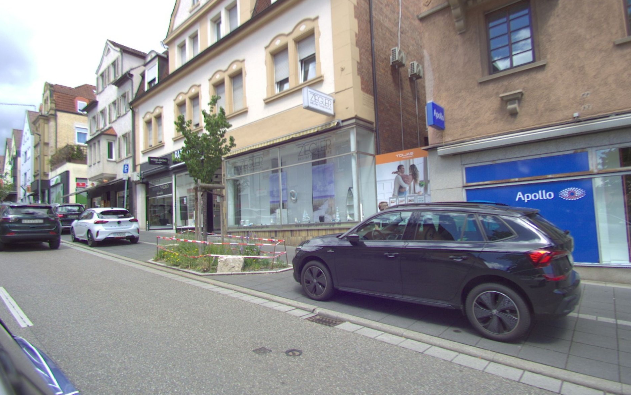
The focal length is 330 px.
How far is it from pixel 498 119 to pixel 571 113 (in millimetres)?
1319

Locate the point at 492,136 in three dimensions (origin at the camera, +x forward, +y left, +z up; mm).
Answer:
(7664, -4012, 1350)

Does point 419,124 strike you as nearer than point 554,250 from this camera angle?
No

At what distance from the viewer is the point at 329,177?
11.7 m

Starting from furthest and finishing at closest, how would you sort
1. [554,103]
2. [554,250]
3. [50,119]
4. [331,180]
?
1. [50,119]
2. [331,180]
3. [554,103]
4. [554,250]

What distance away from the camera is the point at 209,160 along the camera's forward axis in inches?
354

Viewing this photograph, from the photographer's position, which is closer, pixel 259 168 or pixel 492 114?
pixel 492 114

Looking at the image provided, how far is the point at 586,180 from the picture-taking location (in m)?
6.70

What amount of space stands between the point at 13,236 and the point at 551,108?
14.9 m

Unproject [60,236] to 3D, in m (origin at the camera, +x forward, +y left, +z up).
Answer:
(11.11, 8.59, -1.29)

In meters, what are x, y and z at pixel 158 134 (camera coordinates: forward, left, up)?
(19.75, 9.37, 3.65)

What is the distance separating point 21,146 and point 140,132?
4400 cm

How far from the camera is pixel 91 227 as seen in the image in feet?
40.3

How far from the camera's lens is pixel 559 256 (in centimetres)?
356

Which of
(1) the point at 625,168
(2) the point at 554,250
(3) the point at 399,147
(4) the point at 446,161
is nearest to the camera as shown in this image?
(2) the point at 554,250

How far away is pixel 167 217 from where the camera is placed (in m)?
22.2

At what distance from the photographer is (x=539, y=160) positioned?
23.6ft

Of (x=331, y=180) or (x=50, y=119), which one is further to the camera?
(x=50, y=119)

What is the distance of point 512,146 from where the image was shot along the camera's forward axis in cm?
753

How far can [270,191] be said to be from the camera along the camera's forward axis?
13.7 m

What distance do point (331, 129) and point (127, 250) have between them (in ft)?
26.9

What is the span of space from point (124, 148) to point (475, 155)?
22.8 m

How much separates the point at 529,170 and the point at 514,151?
0.51m
